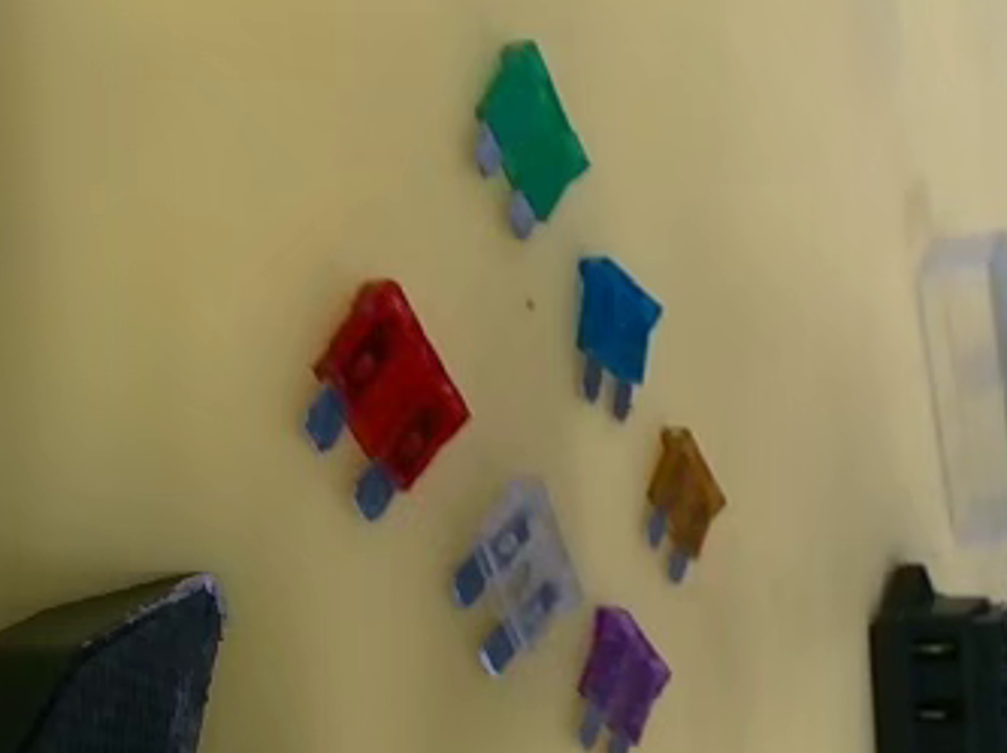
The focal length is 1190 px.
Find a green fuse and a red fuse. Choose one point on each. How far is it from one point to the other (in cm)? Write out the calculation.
Green fuse: at (527, 137), depth ≈ 14.6 cm
Red fuse: at (391, 394), depth ≈ 12.0 cm
Gap across the image ≈ 3.7 cm
Depth gap = 14.6 - 12.0 = 2.6 cm
Straight-line distance = sqrt(gap across the image^2 + depth gap^2) = sqrt(3.7^2 + 2.6^2) = 4.5 cm
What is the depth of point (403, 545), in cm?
12.6
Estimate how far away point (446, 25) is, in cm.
13.6
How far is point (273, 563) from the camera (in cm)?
10.9
